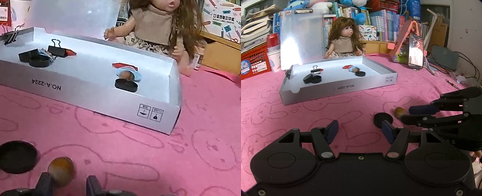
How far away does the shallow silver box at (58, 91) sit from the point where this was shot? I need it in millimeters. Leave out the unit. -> 270
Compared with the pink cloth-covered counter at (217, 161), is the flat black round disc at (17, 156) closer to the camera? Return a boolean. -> True
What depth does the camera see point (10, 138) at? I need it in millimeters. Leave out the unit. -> 199
